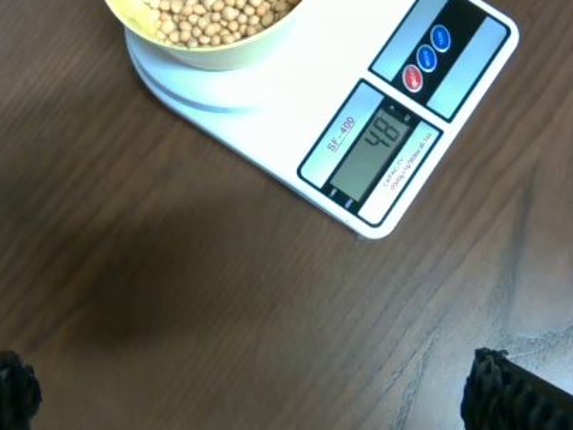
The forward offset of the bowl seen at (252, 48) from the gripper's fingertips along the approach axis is 16.4 centimeters.
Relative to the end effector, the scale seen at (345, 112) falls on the right.
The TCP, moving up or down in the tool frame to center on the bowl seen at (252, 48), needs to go 5.0 centimeters up.
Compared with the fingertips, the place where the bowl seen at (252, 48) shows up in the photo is higher.
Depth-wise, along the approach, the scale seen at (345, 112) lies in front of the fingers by 18.8 centimeters.
